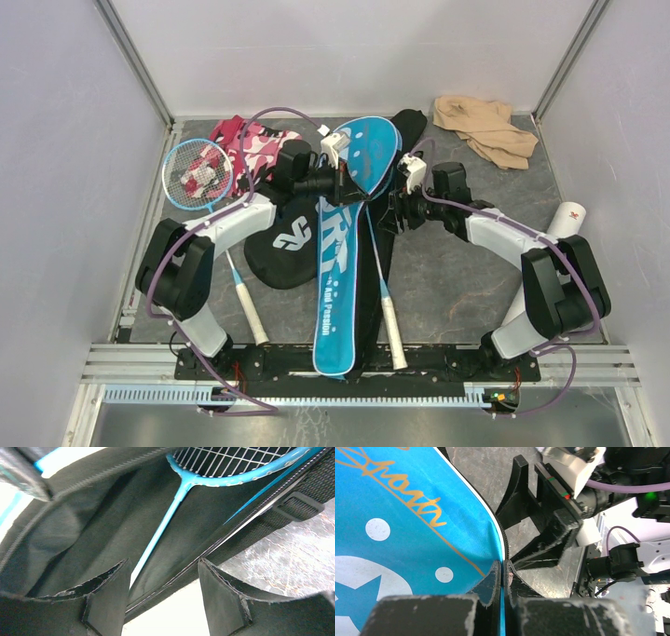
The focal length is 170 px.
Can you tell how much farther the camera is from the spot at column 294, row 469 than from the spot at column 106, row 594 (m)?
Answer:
Roughly 0.048 m.
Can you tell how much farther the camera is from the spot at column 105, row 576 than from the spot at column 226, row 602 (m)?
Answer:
Roughly 0.021 m.
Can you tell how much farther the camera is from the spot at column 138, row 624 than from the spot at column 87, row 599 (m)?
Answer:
Roughly 0.186 m.
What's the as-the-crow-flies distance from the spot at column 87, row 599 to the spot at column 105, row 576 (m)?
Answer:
Roughly 0.035 m.
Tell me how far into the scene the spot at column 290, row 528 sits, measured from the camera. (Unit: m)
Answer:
Roughly 0.186 m.
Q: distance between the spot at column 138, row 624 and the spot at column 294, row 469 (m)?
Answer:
Roughly 0.258 m.
